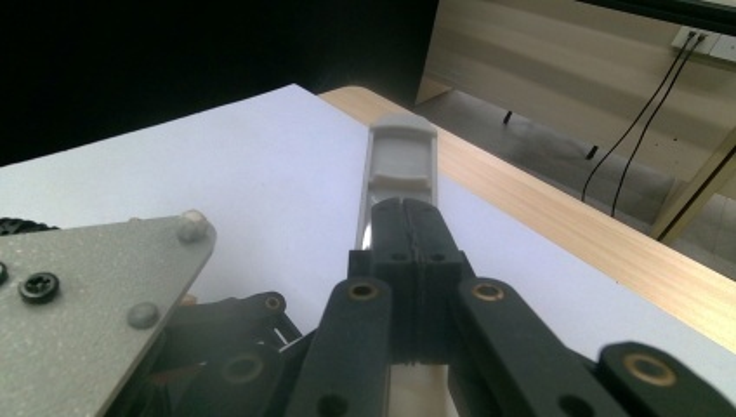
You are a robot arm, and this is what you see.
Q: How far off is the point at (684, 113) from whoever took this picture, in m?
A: Depth: 1.052 metres.
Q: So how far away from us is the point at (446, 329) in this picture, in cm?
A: 8.0 centimetres or so.
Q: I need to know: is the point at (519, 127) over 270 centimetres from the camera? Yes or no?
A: No
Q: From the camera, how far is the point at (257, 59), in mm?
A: It's about 739 millimetres away.
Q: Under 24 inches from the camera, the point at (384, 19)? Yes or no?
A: No
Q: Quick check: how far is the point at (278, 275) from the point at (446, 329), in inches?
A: Estimated: 7.3 inches.
